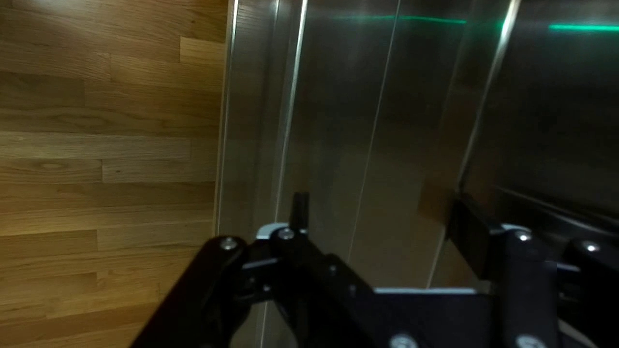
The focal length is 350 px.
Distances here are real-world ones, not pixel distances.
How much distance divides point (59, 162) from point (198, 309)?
0.841 meters

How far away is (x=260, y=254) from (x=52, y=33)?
2.614ft

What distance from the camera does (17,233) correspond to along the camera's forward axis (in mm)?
765

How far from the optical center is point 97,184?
31.46 inches

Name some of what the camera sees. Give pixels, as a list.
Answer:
- bright bar (492, 70)

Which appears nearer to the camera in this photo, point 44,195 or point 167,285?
point 44,195

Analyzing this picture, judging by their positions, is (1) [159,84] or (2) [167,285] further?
(2) [167,285]

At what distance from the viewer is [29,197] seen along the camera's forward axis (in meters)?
0.752

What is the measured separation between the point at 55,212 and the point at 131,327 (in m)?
0.381

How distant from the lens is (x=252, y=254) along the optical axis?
0.388 ft

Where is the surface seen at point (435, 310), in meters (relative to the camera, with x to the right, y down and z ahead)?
(0.031, 0.034, 0.089)

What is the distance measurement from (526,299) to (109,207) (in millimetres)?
910

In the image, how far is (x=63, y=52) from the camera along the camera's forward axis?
69.6 centimetres

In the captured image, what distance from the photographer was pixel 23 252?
782 mm

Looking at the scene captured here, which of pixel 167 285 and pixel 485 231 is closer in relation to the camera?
pixel 485 231

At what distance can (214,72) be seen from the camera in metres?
0.830

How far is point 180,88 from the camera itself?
0.809 meters

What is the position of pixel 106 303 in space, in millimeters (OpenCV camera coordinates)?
(-526, 327, 905)
